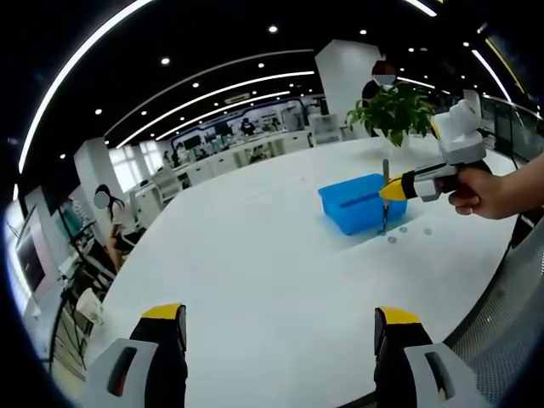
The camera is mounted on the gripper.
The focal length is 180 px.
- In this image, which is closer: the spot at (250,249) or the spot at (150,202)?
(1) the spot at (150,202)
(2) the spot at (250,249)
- 2
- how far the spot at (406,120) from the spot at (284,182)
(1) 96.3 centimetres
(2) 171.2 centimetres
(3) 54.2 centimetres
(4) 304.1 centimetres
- 3
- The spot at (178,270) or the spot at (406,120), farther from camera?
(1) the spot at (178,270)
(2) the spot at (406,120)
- 2
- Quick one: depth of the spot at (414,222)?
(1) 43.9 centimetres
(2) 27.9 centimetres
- 2
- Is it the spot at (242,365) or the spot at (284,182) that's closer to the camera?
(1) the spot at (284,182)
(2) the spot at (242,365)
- 2
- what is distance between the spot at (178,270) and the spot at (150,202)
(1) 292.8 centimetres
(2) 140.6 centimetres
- 1
